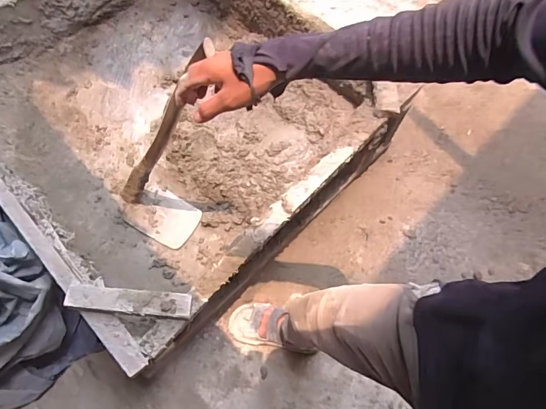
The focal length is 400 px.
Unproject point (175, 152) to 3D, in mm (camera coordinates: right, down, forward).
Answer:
(-345, -183, 1379)

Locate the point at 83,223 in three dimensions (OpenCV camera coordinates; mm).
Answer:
(-607, 58, 1239)

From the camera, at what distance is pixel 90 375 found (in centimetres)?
117.4

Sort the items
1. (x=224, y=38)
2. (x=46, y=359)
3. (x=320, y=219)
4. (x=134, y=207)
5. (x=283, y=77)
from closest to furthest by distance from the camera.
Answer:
(x=283, y=77)
(x=46, y=359)
(x=134, y=207)
(x=320, y=219)
(x=224, y=38)

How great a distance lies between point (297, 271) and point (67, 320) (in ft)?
2.36

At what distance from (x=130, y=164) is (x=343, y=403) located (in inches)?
40.77

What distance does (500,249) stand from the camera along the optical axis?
1494mm

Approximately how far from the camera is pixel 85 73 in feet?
5.08

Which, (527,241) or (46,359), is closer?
(46,359)

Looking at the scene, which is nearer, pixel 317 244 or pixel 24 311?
pixel 24 311

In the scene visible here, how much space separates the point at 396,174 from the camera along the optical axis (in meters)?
1.60

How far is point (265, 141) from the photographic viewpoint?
138.5 cm

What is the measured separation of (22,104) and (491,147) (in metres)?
1.81

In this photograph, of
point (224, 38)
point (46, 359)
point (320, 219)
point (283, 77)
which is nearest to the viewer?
point (283, 77)

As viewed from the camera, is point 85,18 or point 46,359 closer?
point 46,359

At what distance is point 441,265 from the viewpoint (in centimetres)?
143.6

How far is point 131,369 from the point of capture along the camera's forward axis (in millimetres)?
854

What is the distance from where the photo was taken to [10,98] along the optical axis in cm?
141.1

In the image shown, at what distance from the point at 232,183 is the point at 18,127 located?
0.81 meters

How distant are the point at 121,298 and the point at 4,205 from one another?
0.41 metres

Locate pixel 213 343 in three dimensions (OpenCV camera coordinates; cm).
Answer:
(-18.4, 42.0, 122.9)

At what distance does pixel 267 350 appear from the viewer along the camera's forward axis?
123.2 cm

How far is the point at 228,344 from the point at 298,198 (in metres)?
0.51
